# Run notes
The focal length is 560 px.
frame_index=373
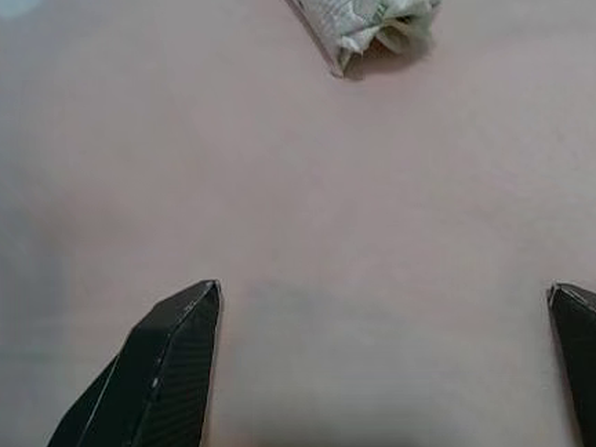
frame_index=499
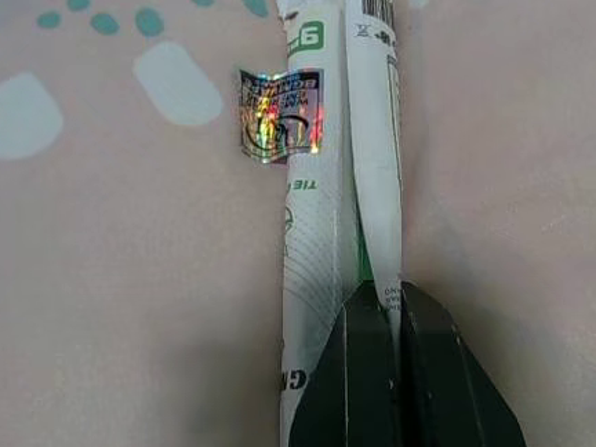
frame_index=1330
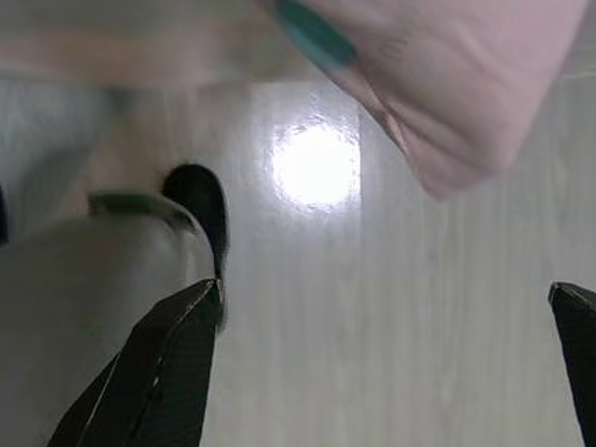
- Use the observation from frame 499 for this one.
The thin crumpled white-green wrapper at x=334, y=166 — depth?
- 11.0 cm
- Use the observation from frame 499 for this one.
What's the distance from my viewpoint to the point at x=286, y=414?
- 10.1 cm
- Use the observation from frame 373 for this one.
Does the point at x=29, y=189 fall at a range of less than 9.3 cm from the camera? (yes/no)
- No
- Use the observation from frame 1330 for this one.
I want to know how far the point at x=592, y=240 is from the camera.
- 65.7 cm
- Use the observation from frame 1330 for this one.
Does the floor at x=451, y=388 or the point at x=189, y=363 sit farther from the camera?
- The floor at x=451, y=388
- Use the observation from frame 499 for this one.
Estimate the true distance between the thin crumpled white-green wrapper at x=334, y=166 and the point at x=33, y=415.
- 6.9 cm
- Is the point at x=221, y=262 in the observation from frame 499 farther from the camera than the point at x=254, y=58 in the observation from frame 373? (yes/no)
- No
